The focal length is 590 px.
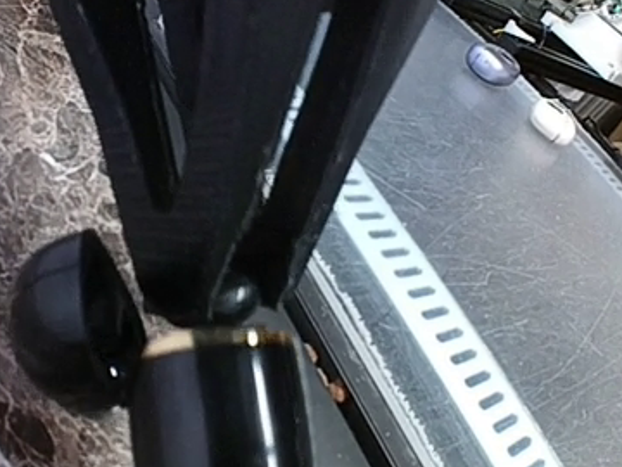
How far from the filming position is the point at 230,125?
8.0cm

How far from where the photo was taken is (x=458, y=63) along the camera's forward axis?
515mm

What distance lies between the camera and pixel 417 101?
1.303 feet

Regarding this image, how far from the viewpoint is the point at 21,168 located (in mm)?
191

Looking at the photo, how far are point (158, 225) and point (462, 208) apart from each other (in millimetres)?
255

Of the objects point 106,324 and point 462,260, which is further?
point 462,260

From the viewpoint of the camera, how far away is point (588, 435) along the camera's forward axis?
9.41 inches

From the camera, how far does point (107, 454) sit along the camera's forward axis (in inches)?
5.52

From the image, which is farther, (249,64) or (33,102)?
(33,102)

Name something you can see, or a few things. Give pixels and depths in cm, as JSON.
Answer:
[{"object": "black earbud", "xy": [237, 307], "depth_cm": 9.8}, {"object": "open charging case", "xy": [223, 440], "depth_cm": 6.2}]

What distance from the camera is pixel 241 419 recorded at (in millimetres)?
63

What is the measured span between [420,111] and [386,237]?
15.4cm

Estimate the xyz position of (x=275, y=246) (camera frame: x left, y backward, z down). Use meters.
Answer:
(0.006, -0.101, 0.002)

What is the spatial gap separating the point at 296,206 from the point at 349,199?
0.174 meters

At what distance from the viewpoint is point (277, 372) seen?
68mm

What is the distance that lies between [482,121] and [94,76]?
0.382 metres

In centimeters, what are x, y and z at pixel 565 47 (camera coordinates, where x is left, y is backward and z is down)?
(-39.9, -83.0, -27.7)

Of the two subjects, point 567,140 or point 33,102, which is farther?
point 567,140
